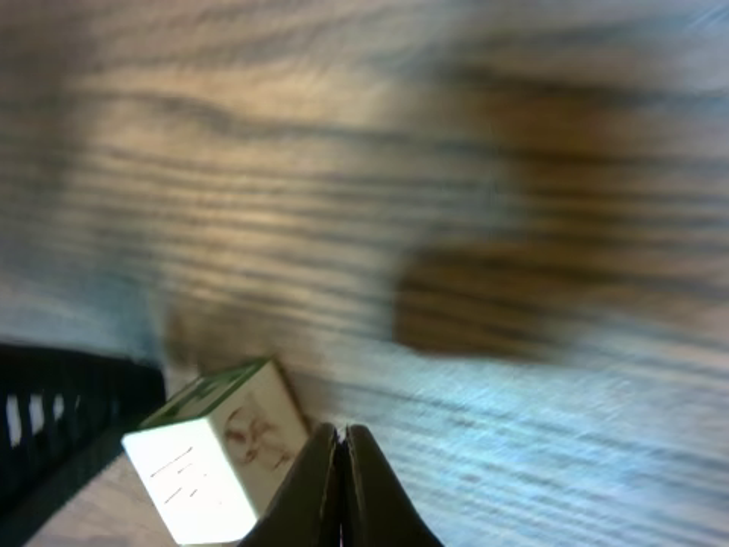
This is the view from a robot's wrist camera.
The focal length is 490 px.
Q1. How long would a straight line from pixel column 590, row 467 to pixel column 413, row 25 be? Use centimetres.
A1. about 9.6 cm

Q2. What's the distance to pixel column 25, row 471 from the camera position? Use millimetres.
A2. about 106 mm

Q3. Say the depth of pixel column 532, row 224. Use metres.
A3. about 0.094 m

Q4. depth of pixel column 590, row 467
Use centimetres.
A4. about 10.5 cm

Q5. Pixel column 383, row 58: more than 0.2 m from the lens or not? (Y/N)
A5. N

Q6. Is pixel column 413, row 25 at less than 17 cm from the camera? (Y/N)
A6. Y

